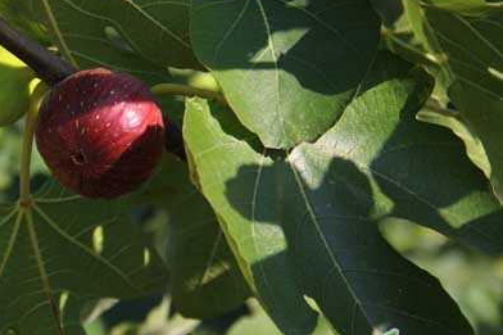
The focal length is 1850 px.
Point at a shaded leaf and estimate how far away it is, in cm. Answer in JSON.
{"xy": [349, 211], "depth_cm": 68.6}
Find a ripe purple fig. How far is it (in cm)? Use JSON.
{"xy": [100, 132], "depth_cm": 65.8}
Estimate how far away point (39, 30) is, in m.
0.75
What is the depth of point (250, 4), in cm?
67.0
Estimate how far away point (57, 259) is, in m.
0.73
